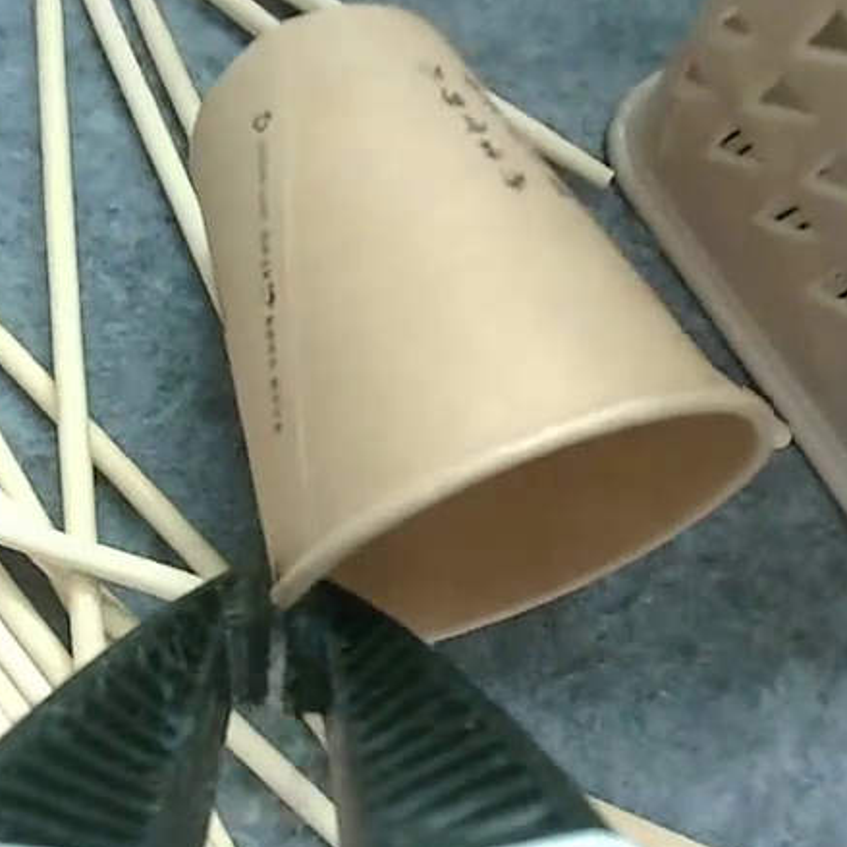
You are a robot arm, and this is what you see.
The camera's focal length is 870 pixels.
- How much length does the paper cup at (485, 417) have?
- 10.0 centimetres
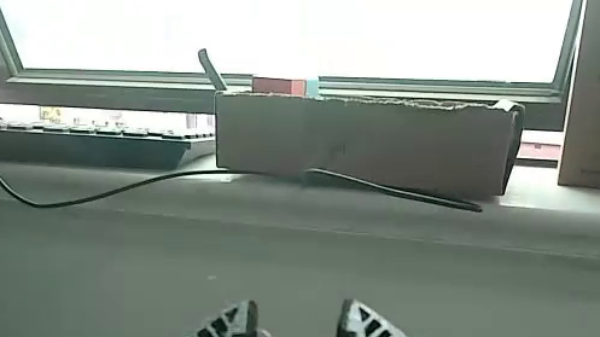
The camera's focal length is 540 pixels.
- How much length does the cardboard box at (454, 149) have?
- 18.2 centimetres
